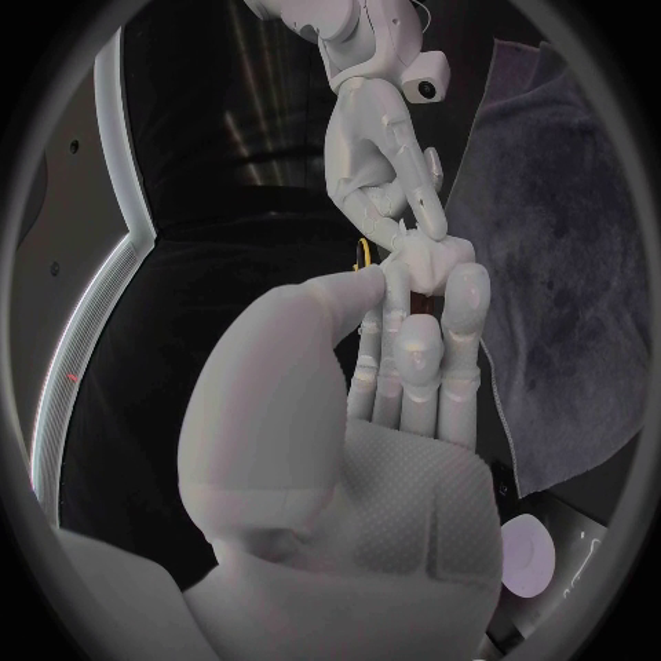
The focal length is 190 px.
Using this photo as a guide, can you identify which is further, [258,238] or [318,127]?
[258,238]

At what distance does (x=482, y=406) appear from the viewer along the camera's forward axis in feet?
0.592

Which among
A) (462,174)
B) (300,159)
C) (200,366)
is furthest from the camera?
(300,159)

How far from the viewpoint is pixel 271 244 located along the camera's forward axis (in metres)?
1.001

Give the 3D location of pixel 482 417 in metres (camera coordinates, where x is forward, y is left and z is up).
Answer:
(0.179, -0.187, -0.086)

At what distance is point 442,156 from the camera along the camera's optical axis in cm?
22.7

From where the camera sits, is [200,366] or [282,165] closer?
[200,366]

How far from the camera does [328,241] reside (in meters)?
1.059

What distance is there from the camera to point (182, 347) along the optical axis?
67.5 cm

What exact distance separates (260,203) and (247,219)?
12.9 centimetres

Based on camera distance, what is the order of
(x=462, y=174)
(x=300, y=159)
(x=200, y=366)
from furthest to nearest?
(x=300, y=159) > (x=200, y=366) > (x=462, y=174)

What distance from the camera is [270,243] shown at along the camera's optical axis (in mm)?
1004

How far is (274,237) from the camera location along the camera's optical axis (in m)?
1.027

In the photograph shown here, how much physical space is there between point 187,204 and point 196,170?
20.1cm

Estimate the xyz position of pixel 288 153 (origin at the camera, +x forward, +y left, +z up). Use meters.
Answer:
(0.825, 0.239, 0.777)

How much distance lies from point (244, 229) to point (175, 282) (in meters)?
0.486

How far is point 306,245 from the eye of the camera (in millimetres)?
1024

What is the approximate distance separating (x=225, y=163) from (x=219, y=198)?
7.25 inches

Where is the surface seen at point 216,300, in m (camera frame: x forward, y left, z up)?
(0.803, 0.562, 0.121)

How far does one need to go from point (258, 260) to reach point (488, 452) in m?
1.068

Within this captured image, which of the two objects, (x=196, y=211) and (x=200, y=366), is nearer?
(x=200, y=366)

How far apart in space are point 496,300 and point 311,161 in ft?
3.446

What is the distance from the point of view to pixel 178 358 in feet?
2.136
